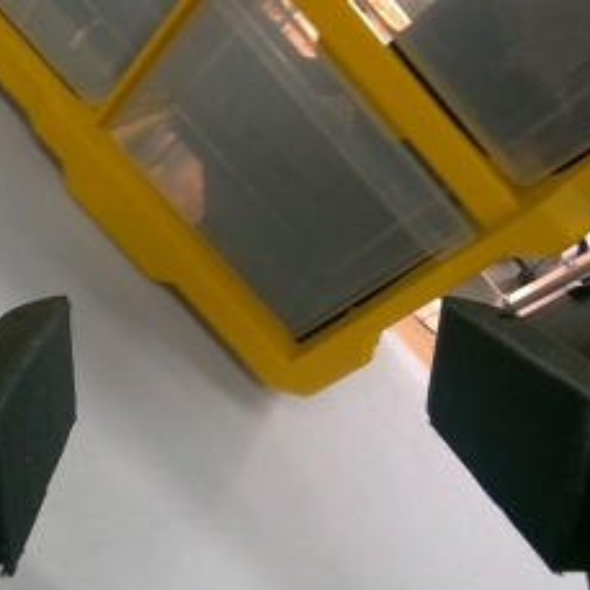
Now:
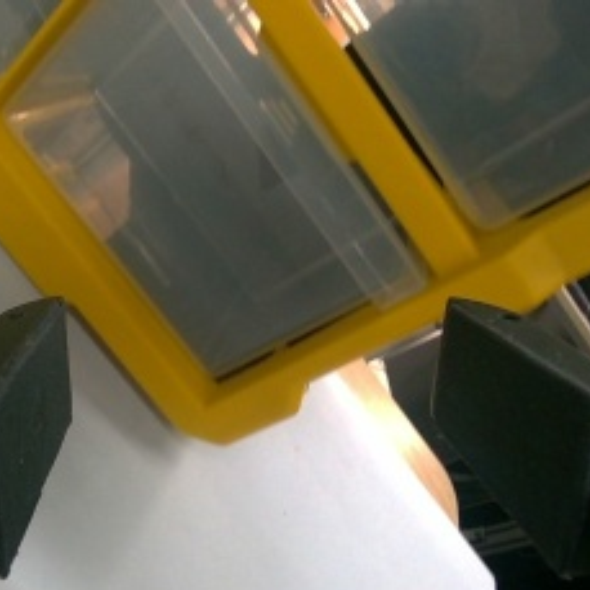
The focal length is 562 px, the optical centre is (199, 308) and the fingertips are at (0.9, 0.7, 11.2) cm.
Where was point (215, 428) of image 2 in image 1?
[299, 381]
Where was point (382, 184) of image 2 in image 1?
[430, 155]
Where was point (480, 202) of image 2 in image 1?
[519, 163]
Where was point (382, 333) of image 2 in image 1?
[440, 282]
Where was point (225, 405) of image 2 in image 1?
[306, 360]
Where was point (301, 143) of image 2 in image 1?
[359, 127]
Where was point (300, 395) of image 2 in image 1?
[371, 346]
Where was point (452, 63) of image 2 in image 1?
[491, 47]
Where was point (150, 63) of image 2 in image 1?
[216, 77]
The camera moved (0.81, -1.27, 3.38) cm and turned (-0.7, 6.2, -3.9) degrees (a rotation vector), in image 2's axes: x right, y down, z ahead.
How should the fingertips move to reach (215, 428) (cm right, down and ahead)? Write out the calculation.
Same point in image 1: (299, 381)
Lens distortion: small
Without the rotation = (299, 381) rotated by (0.7, -6.2, 3.9) degrees = (232, 378)
Parallax in y = 378 - 428 = -50 px
Pixels from centre = 378 - 308 = 70 px
Depth = (focal length * move down - pixels from centre * move ahead) / parallax = (562 * (-1.27) - 70 * 3.38) / (-50) = (-713.74 - 236.6) / (-50) = -950.34 / (-50) = 19.0 cm
Right of the camera = (x - centre x) * depth / focal length = (215 - 199) * 19.0 / 562 = 0.5 cm
Down from the camera = (y - centre y) * depth / focal length = (428 - 308) * 19.0 / 562 = 4.1 cm
From the fingertips = (right, down, depth) - fingertips = (0.5, 4.1, 19.0) - (0.9, 0.7, 11.2) = (-0.4, 3.4, 7.8) cm
Between the fingers? no
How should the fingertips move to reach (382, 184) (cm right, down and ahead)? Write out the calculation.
Same point in image 1: (430, 155)
Lens distortion: small
Without the rotation = (430, 155) rotated by (0.7, -6.2, 3.9) degrees = (372, 167)
Parallax in y = 167 - 184 = -17 px
Pixels from centre = 167 - 308 = -141 px
Depth = (focal length * move down - pixels from centre * move ahead) / parallax = (562 * (-1.27) - (-141) * 3.38) / (-17) = (-713.74 - (-476.58)) / (-17) = -237.16 / (-17) = 14.0 cm
Right of the camera = (x - centre x) * depth / focal length = (382 - 199) * 14.0 / 562 = 4.6 cm
Down from the camera = (y - centre y) * depth / focal length = (184 - 308) * 14.0 / 562 = -3.1 cm
From the fingertips = (right, down, depth) - fingertips = (4.6, -3.1, 14.0) - (0.9, 0.7, 11.2) = (3.7, -3.8, 2.8) cm
Between the fingers? no
